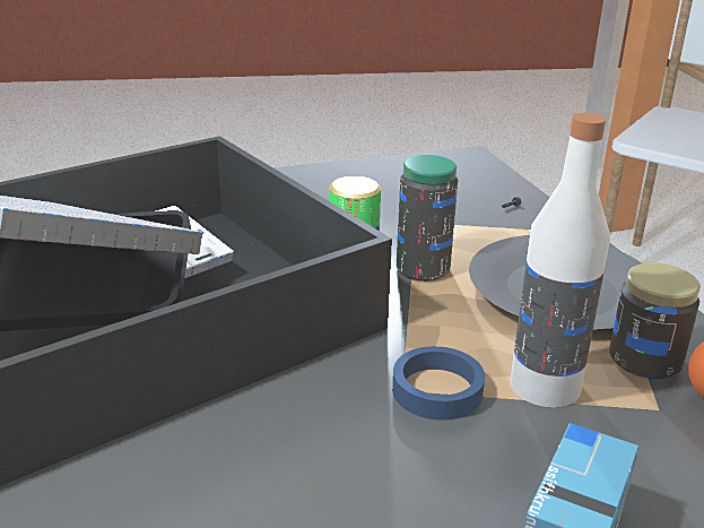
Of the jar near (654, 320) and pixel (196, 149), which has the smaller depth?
jar near (654, 320)
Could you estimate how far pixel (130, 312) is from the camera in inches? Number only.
33.4
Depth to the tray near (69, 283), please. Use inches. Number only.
35.7
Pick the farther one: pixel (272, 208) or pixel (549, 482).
pixel (272, 208)
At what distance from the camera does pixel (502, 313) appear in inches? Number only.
39.6
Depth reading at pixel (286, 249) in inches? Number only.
43.4
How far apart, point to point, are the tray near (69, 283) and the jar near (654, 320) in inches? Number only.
24.9
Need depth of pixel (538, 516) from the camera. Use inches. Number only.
24.5
